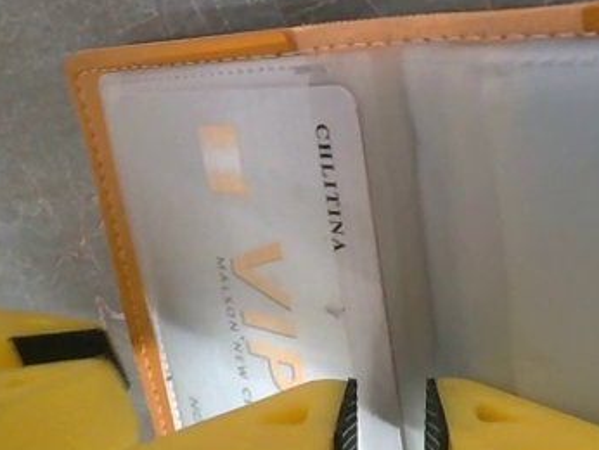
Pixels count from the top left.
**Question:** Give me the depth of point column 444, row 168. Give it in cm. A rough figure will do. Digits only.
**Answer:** 8

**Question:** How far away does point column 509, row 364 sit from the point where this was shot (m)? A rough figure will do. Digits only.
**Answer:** 0.08

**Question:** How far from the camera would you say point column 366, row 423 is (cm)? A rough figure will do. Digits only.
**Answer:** 10

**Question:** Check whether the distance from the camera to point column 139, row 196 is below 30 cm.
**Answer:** yes

